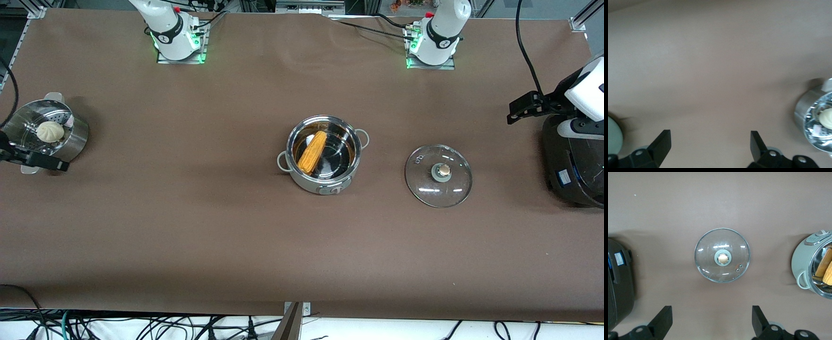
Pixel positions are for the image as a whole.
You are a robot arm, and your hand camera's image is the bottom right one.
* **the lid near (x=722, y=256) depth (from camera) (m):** 0.53
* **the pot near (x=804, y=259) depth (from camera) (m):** 0.49
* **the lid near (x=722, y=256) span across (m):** 0.24
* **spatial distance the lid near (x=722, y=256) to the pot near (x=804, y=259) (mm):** 298
